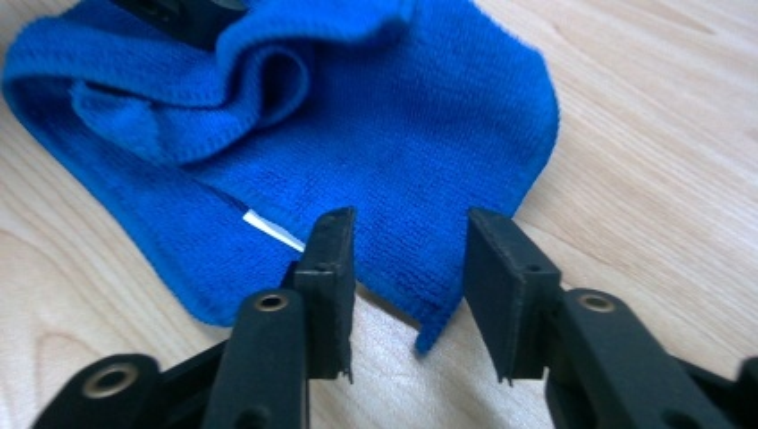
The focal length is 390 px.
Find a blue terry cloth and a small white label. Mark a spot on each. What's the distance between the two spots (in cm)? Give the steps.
Blue terry cloth: at (369, 104), depth ≈ 12.4 cm
Small white label: at (251, 218), depth ≈ 11.4 cm
Offset in the image plane ≈ 5.0 cm
Depth offset = 12.4 - 11.4 = 1.0 cm
Total distance = sqrt(offset in the image plane^2 + depth offset^2) = sqrt(5.0^2 + 1.0^2) = 5.1 cm
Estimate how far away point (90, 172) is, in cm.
13.5
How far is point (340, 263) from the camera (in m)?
0.072
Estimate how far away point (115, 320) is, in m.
0.112
